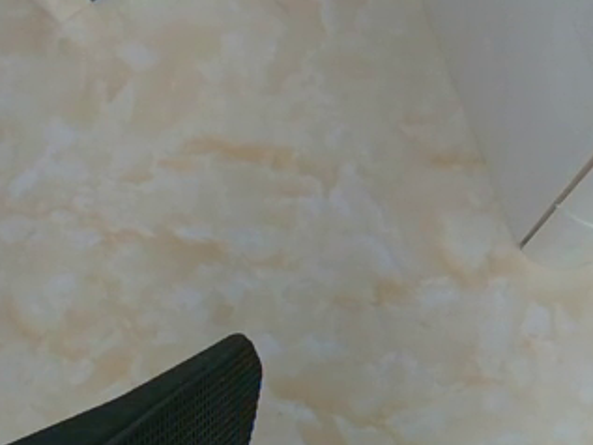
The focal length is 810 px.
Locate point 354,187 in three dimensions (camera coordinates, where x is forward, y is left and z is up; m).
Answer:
(0.399, -0.029, 0.017)

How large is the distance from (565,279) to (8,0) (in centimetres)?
30.2

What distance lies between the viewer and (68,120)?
41.5 cm

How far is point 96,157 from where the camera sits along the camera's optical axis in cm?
41.0

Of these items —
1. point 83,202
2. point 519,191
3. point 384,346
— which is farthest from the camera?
point 83,202

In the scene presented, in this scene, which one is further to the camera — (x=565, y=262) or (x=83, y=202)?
(x=83, y=202)

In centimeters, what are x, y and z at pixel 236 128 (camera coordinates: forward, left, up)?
(41.0, 2.6, 4.5)

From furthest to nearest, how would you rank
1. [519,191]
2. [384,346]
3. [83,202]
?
[83,202] → [384,346] → [519,191]

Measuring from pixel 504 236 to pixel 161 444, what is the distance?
0.302 m

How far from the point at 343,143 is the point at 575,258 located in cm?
12.7

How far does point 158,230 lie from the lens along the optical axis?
1.306ft

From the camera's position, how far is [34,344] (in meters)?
0.387

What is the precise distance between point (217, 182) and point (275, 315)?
0.070 metres

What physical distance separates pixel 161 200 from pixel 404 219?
0.372 feet

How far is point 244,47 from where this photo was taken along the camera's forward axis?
422 mm

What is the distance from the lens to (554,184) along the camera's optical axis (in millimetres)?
306

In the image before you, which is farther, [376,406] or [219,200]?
[219,200]

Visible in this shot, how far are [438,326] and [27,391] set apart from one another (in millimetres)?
181

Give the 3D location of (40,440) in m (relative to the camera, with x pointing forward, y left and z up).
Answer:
(0.104, 0.029, -0.026)

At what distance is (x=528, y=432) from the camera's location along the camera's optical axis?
361 mm

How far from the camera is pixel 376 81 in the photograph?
41.3cm

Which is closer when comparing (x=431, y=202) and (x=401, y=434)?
(x=401, y=434)

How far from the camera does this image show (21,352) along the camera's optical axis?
1.268 feet
